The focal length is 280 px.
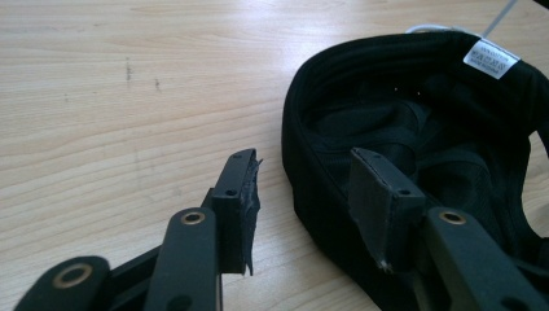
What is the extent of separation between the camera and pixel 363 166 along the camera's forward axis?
9.1 cm

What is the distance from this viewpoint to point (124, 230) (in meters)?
0.16

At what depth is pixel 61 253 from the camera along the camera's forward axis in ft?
0.48

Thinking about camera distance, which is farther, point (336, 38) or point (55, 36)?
point (336, 38)

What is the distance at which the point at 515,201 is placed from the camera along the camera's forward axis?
203mm

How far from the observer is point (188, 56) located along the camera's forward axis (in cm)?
25.4

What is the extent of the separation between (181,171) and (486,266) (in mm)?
166

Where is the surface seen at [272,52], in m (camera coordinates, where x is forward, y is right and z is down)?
(0.276, -0.002, -0.101)

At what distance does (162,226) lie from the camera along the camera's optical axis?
0.16 metres

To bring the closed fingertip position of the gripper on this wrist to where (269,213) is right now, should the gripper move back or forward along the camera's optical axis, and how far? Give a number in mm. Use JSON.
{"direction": "forward", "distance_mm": 63}

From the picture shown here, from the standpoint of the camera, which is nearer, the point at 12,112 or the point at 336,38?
the point at 12,112

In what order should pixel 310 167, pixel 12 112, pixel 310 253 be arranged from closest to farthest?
pixel 310 167 → pixel 310 253 → pixel 12 112

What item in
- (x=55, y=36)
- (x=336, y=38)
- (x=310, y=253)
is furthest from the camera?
(x=336, y=38)

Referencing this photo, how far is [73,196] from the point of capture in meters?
0.16

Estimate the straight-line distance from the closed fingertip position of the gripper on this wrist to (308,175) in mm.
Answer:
32

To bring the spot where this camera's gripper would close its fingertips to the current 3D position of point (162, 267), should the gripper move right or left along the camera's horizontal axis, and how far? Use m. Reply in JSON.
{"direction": "left", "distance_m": 0.031}

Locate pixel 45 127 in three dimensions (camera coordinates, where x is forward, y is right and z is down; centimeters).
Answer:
(18.7, -15.4, -1.9)

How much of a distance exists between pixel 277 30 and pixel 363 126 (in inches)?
6.19

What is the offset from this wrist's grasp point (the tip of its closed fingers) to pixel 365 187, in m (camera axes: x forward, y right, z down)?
(-0.025, 0.019, 0.002)

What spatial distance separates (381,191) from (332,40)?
267mm

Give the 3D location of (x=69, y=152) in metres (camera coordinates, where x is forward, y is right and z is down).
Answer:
(0.180, -0.132, -0.002)

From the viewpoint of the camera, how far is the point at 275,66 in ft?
0.87

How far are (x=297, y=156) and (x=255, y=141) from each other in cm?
6.0

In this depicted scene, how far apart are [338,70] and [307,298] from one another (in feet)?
0.52

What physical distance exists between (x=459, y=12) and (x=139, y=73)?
441 mm

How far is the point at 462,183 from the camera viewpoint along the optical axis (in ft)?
0.62

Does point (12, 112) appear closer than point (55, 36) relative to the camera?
Yes
